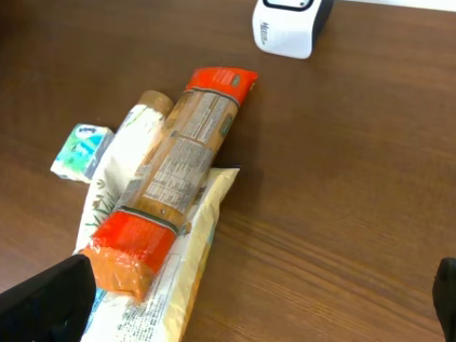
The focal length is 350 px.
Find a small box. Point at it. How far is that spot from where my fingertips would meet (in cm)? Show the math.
Where the fingertips would meet: at (261, 275), depth ≈ 9.5 cm
Small box: at (89, 140), depth ≈ 45.0 cm
Forward = object depth − fingertip depth = 45.0 − 9.5 = 35.5 cm
Right of the fingertips ≈ -22.3 cm
Down from the fingertips ≈ -4.2 cm
Distance = √(forward² + right² + down²) = √(35.5² + (-22.3)² + (-4.2)²) = 42.1 cm
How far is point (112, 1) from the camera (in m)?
0.69
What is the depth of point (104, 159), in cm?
39.0
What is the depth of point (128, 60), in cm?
57.7
